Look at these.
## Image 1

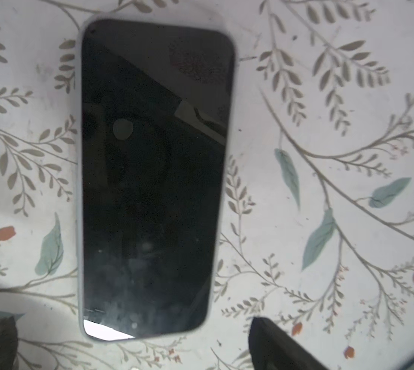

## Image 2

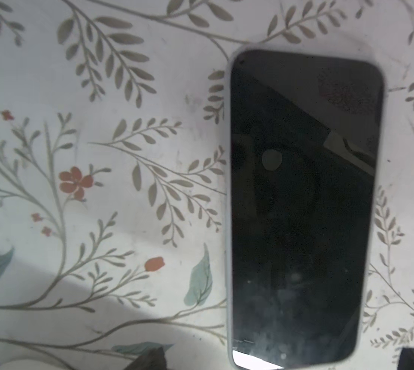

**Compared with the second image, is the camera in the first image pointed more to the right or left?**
right

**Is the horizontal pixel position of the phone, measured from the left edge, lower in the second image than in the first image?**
no

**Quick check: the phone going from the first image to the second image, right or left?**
right

